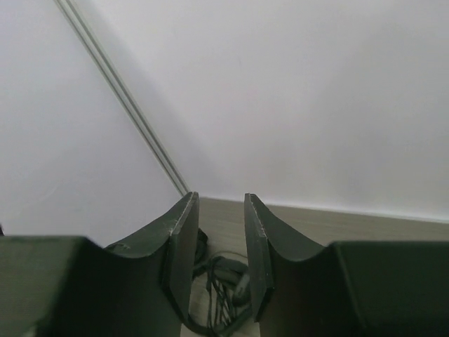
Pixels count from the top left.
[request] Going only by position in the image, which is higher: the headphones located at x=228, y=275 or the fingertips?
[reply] The fingertips
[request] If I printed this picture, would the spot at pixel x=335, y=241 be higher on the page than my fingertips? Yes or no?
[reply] No
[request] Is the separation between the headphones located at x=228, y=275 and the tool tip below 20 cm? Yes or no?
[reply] No
